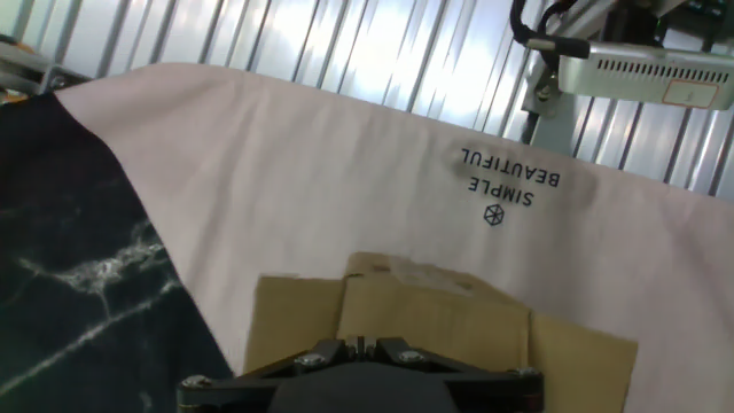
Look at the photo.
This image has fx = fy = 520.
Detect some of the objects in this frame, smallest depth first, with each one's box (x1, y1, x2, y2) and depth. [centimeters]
- white electronic device: [559, 41, 734, 110], 24.6 cm
- brown cardboard box: [247, 254, 637, 413], 28.7 cm
- pink cloth: [58, 64, 734, 413], 43.3 cm

